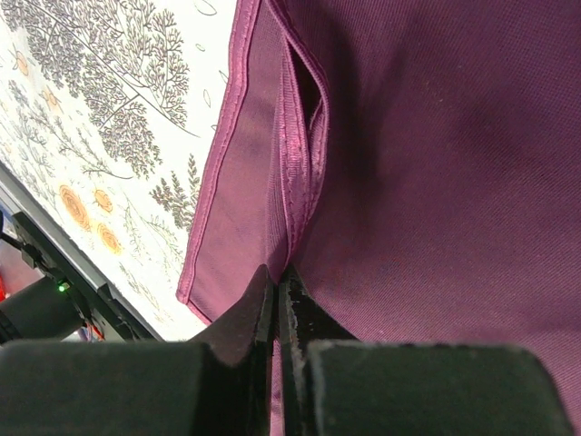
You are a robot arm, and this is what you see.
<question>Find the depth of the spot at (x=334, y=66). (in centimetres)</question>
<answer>~11.0 cm</answer>
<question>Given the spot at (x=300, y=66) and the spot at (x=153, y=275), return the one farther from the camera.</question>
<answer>the spot at (x=153, y=275)</answer>
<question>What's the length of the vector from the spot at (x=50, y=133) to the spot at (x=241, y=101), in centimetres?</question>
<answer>~18.6 cm</answer>
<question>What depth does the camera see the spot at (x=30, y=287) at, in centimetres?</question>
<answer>~36.1 cm</answer>
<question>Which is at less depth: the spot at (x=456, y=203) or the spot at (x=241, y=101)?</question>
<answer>the spot at (x=456, y=203)</answer>
